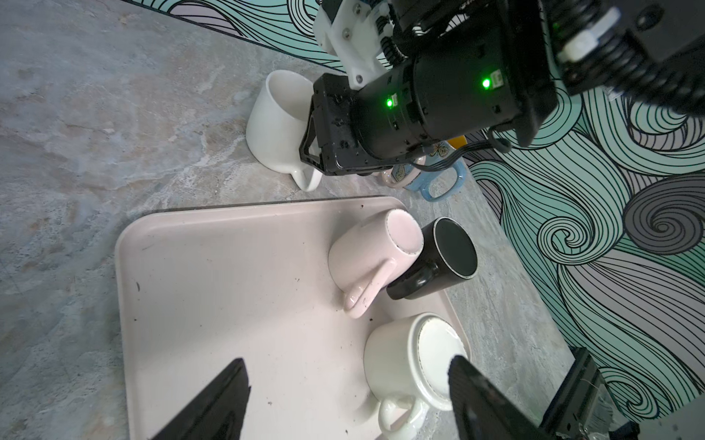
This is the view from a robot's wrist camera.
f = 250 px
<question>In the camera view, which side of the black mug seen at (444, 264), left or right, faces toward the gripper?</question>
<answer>left</answer>
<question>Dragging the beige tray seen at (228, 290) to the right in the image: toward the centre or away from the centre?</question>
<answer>toward the centre</answer>
